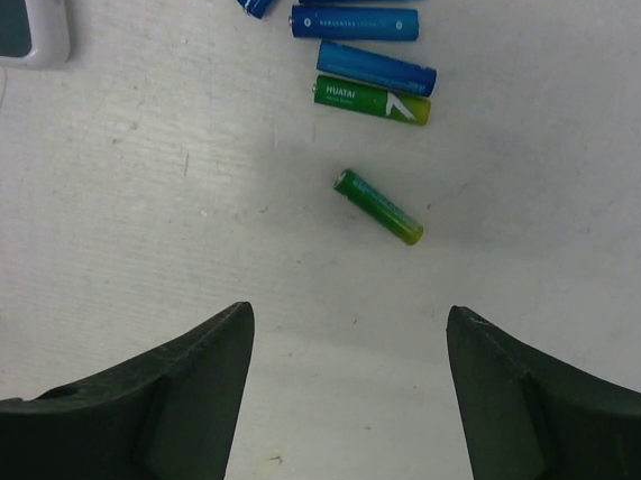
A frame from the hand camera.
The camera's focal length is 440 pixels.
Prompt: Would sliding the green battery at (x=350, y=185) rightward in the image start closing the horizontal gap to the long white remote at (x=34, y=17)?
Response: no

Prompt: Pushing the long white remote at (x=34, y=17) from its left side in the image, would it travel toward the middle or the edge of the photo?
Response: the middle

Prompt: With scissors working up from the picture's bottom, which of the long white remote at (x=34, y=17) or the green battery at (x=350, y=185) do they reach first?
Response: the green battery

